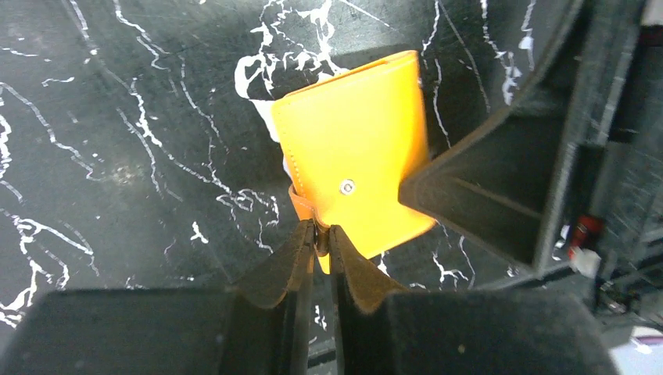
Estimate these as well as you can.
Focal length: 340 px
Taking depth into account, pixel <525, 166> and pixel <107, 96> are 187 mm apart.
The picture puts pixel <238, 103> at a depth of 171 mm.
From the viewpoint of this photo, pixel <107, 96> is 159 mm away.
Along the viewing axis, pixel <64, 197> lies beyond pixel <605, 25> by 87 mm.
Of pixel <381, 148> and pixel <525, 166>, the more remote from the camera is pixel <381, 148>.
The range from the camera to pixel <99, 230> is 191 mm.
